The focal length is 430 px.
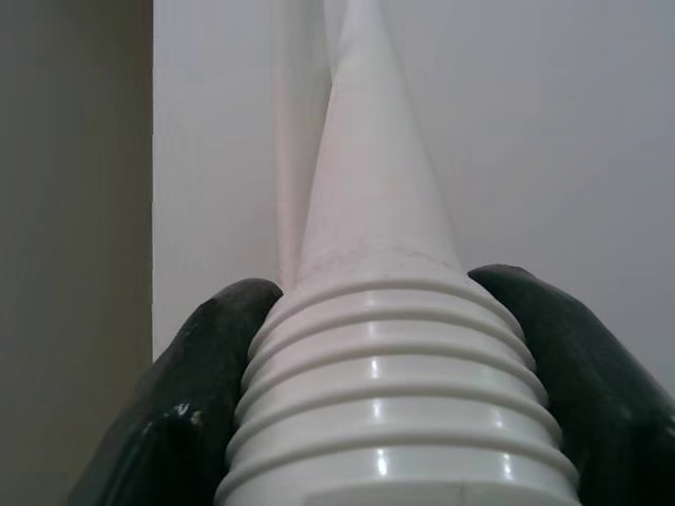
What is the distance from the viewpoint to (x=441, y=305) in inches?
2.41

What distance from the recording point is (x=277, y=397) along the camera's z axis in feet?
0.194

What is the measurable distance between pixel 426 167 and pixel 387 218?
28 mm

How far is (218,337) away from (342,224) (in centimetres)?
3.0

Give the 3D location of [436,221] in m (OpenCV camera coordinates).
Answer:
(0.019, -0.005, 0.084)

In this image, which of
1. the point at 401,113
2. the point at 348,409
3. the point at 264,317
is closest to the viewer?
the point at 348,409

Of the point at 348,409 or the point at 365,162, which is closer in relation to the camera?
the point at 348,409

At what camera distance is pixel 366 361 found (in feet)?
0.188

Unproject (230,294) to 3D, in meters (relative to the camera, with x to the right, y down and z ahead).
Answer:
(-0.020, 0.009, 0.080)

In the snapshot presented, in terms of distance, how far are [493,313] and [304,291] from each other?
0.031 m

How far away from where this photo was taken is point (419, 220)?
80 mm

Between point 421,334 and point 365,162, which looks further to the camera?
point 365,162

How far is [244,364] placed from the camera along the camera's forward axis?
6.9 cm

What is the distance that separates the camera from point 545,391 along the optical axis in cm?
6.4

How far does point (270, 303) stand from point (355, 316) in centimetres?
2.6

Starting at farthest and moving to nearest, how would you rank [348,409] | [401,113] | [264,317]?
[401,113] > [264,317] > [348,409]

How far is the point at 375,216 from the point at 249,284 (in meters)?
0.029

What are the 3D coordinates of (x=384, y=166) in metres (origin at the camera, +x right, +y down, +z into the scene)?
(0.010, -0.017, 0.089)

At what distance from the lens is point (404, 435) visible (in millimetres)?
53

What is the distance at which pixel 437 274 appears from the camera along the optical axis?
2.57 inches

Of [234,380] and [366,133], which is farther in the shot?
[366,133]

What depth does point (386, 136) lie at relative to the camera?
0.099m
